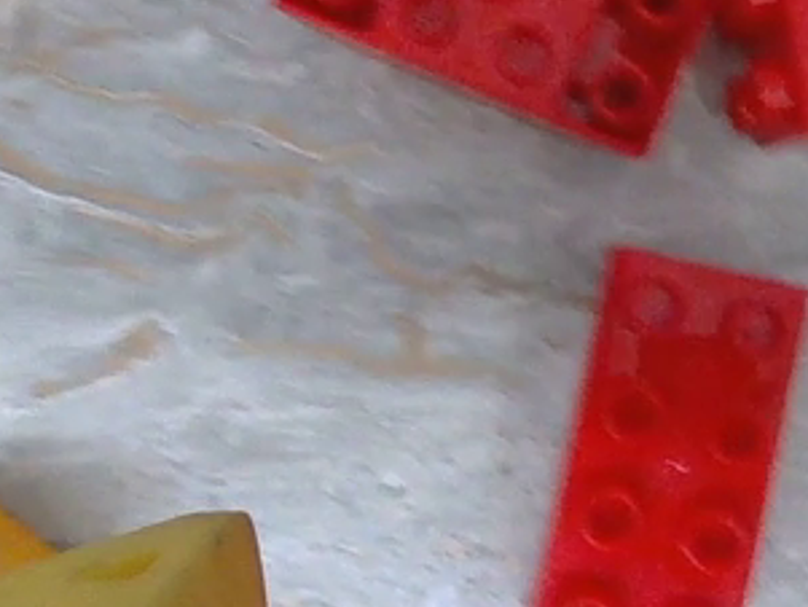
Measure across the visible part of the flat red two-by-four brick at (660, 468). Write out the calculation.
Real span ≈ 3.2 cm
Edge pixels: (568, 449), (768, 492)
Span in pixels = √((768 - 568)² + (492 - 449)²) = 205 px
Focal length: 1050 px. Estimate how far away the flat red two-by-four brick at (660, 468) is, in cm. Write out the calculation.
Distance = focal length · real span / span in pixels = 1050 · 3.2 / 205 = 16.4 cm
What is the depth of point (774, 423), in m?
0.16
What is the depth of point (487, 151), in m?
0.18
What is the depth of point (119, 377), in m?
0.18
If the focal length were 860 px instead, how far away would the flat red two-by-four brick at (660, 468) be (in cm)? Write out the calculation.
Distance = focal length · real span / span in pixels = 860 · 3.2 / 205 = 13.4 cm
